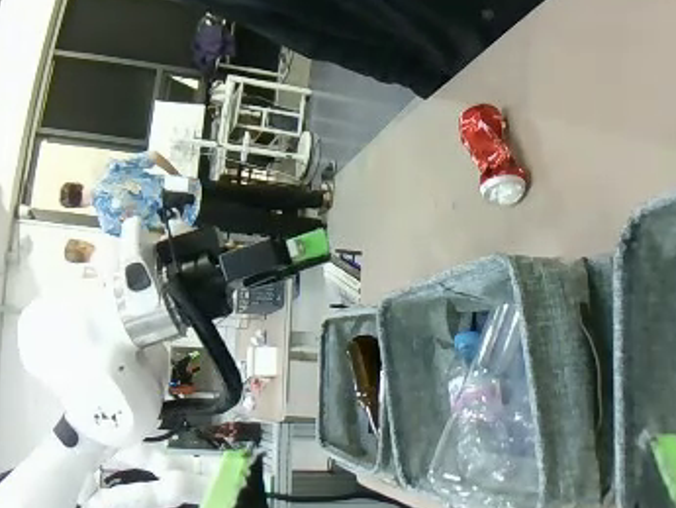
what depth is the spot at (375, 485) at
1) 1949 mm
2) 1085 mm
2
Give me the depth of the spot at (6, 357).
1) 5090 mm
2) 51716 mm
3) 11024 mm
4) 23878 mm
1
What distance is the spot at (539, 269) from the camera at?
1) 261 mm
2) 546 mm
2
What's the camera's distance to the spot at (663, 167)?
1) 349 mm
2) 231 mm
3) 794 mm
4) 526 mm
4
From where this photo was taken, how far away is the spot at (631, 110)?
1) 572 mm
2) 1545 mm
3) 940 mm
1
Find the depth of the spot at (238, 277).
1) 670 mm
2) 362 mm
1
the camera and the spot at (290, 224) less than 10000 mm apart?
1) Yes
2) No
1
